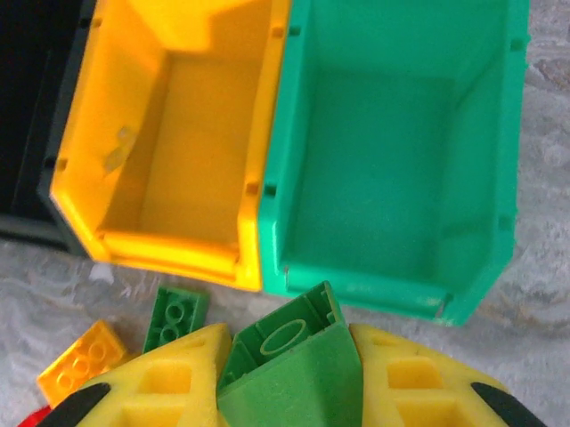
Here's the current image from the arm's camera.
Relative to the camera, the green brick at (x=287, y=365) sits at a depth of 0.062 meters.
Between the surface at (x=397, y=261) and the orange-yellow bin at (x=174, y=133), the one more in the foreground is the surface at (x=397, y=261).
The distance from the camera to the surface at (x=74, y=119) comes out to 0.201 meters.
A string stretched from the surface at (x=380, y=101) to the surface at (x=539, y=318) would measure 0.179 meters.
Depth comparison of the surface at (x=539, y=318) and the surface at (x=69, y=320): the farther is the surface at (x=69, y=320).
